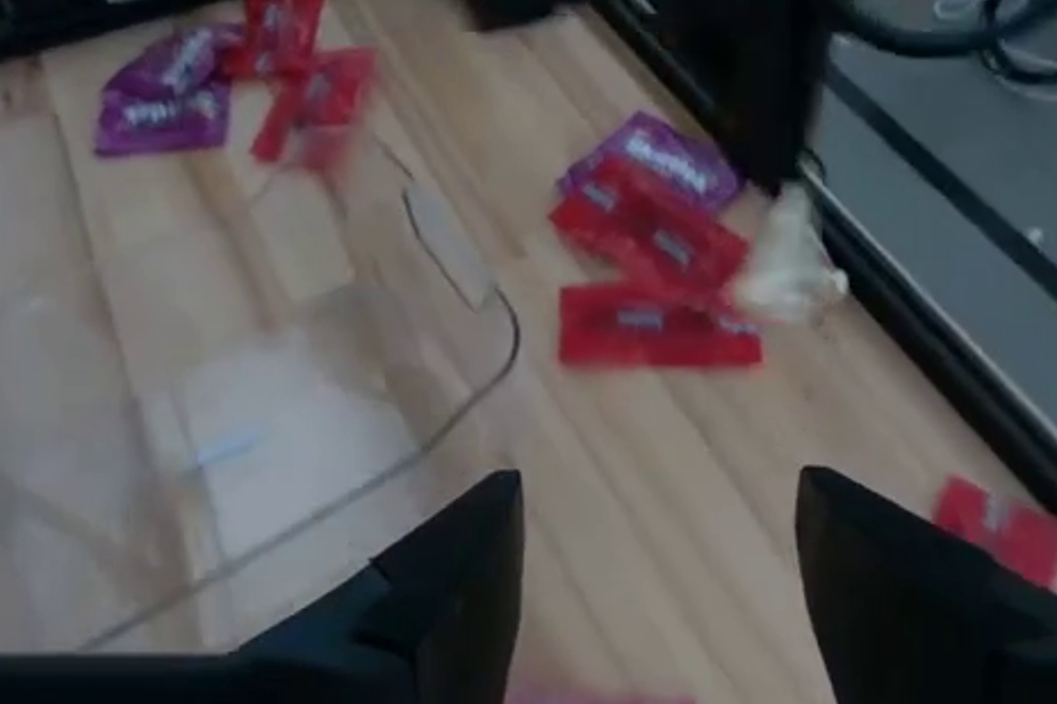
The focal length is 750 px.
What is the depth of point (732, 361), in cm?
40.7
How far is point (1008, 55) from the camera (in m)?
1.945
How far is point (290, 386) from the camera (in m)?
0.401
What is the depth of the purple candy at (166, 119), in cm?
50.6
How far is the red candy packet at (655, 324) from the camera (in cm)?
42.0
